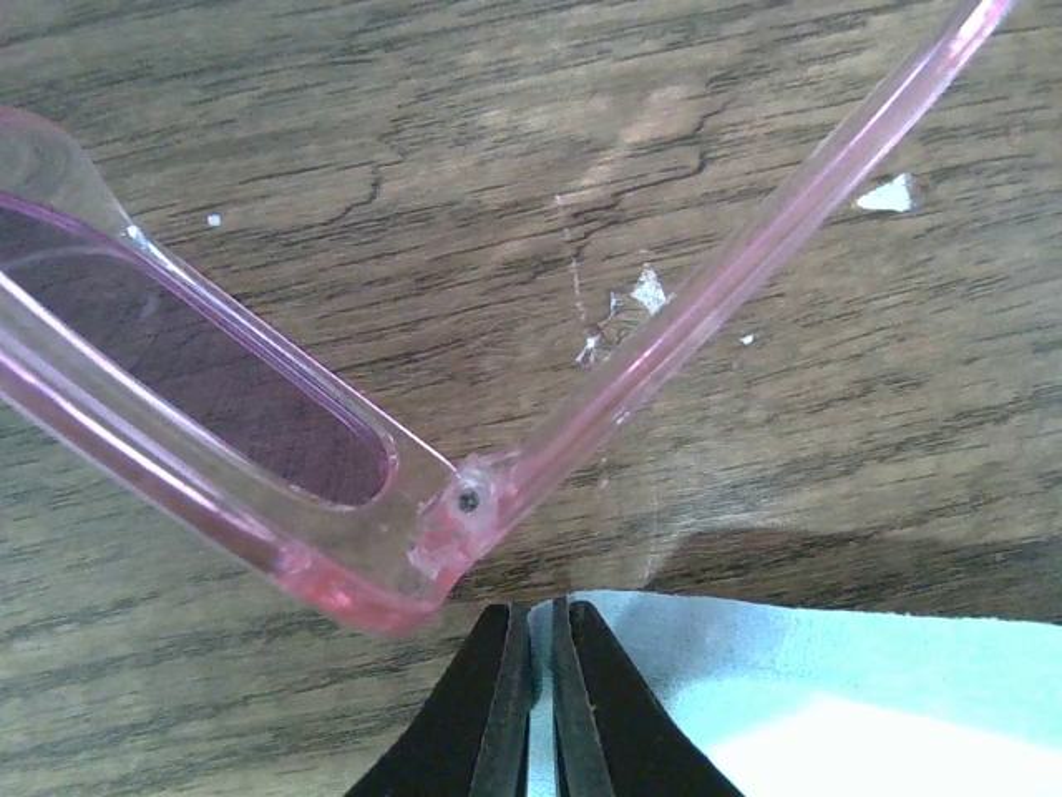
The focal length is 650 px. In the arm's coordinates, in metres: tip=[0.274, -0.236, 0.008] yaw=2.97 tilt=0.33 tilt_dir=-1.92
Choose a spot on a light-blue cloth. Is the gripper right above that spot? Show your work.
Light-blue cloth: at (805, 701)
Going straight down, the gripper lands at: (541, 634)
Error right in the picture ≈ 0.041 m
Error up in the picture ≈ -0.012 m
Picture right, in the arm's axes = (cos(yaw), sin(yaw)) = (cos(2.97), sin(2.97)) = (-0.985, 0.171)
Picture up, in the arm's axes = (-sin(yaw), cos(yaw)) = (-0.171, -0.985)
Move = error right × picture right + error up × picture up = 0.041 × (-0.985, 0.171) + (-0.012) × (-0.171, -0.985) = (-0.038, 0.019) m
Goal = tip + move = (0.274, -0.236) + (-0.038, 0.019) = (0.236, -0.217) m
Length of the move = √((-0.038)² + 0.019²) = 0.042 m
Lined up (within 0.02 m)? 0.042 ≥ 0.02, so no
